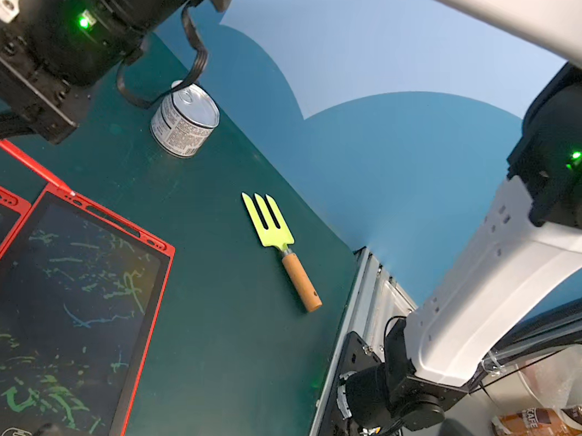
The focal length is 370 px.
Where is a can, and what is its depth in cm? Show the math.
Position in the image: (186, 119)
Opposite edges: (162, 146), (206, 92)
Apparent size = sqrt((206 - 162)^2 + (146 - 92)^2) = 70 px
Physical size: about 8.9 cm
Distance = focal length * physical size / apparent size = 370 * 8.9 / 70 = 47.0 cm
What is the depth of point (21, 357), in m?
0.276
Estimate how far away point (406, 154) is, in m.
0.591
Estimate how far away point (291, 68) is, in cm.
59.2
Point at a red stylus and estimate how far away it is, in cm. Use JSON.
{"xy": [35, 168], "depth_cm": 35.3}
